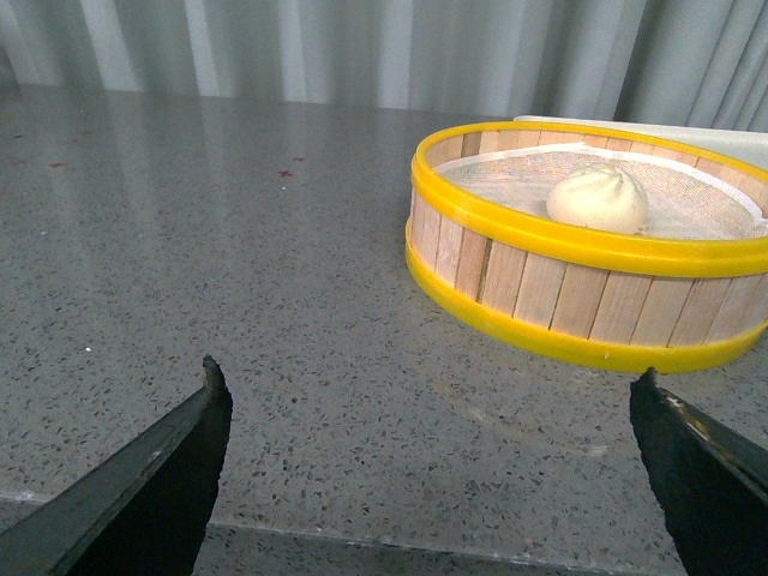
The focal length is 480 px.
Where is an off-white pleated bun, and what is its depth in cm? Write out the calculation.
Pixel: (599, 198)
Opposite edges: (551, 190), (647, 204)
Span in pixels = √((647 − 551)² + (204 − 190)²) = 97 px
Physical span ≈ 5.5 cm
Depth = focal length × physical span ÷ span in pixels = 480 × 5.5 ÷ 97 = 27.2 cm
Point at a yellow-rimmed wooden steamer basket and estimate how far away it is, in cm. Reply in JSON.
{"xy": [564, 289], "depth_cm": 21.4}
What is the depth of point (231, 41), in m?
0.708
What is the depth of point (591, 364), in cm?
22.5
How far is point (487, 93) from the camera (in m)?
0.725
